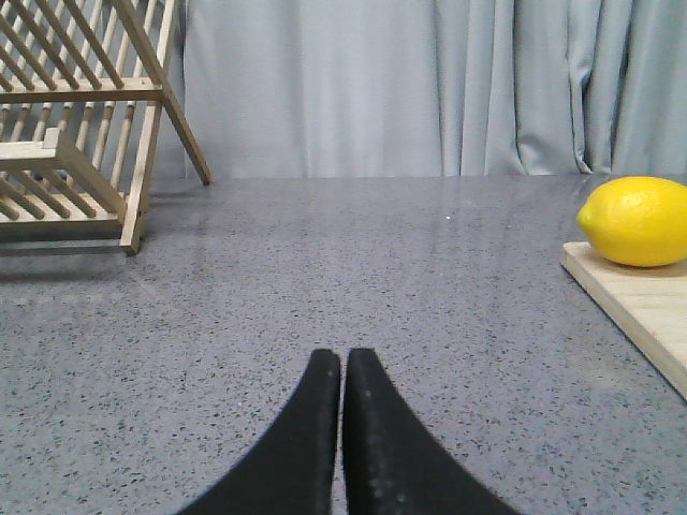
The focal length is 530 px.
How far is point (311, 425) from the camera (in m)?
0.079
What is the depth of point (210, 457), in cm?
24.3
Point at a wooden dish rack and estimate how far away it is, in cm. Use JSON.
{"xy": [82, 59], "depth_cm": 50.6}
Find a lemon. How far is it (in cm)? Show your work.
Pixel: (633, 219)
Edge pixels: (631, 177), (631, 264)
Size in the image = 264 - 177 = 87 px
Physical size ≈ 6.1 cm
Depth = focal length × physical size / size in the image = 530 × 6.1 / 87 = 37.2 cm
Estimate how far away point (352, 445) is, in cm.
8.4
